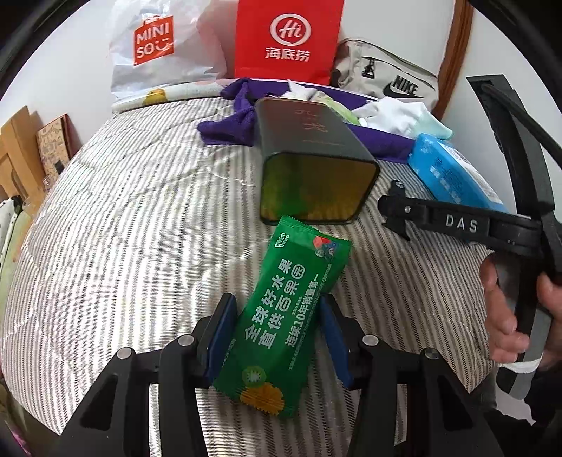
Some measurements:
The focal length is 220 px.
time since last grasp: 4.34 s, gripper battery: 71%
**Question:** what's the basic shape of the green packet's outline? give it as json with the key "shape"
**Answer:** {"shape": "rectangle"}

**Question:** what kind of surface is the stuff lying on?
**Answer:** a white and dark striped cloth

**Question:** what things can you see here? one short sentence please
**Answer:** there's a green packet, a dark shiny box-like container, a blue box, a purple cloth and some bags on a striped surface.

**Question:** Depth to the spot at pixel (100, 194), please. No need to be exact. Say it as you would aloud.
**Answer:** Seventeen centimetres

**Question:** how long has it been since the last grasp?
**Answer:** 4.34 s

